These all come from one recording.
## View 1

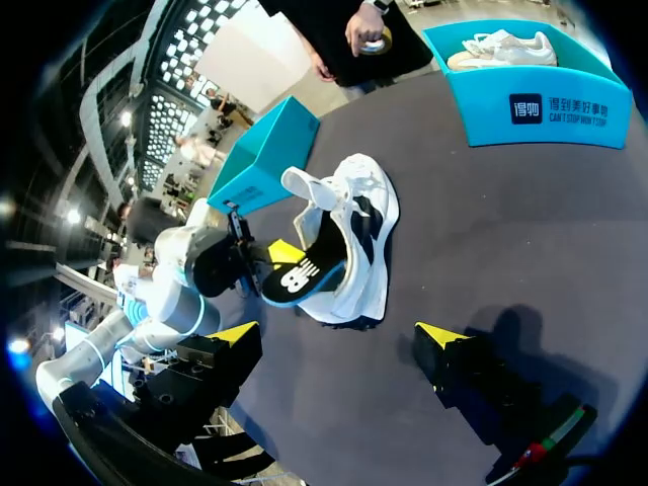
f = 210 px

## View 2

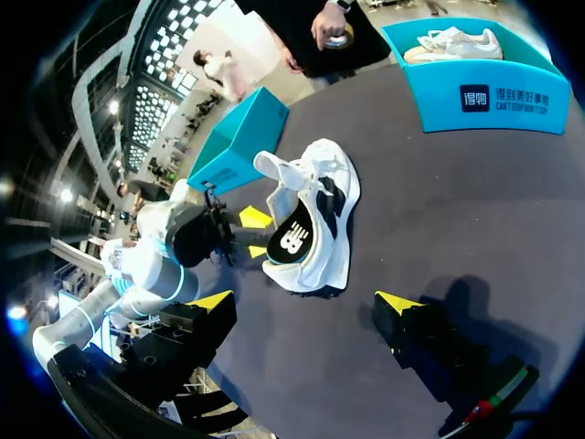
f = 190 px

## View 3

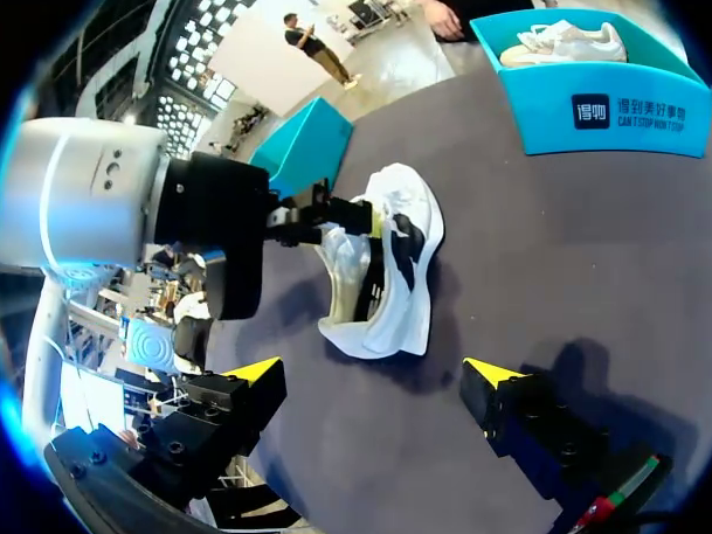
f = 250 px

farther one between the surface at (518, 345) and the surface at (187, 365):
The surface at (187, 365).
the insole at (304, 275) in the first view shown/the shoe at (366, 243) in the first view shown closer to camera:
The insole.
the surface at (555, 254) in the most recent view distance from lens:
203 millimeters.
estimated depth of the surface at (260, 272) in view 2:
406 millimeters.
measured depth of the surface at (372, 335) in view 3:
228 millimeters.
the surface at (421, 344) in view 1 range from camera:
94 millimeters.
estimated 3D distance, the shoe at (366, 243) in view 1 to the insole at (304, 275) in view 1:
95 millimeters.
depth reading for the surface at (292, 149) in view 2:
493 millimeters.
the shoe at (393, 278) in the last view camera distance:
245 millimeters.
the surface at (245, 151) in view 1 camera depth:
764 millimeters.
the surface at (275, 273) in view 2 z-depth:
224 millimeters.
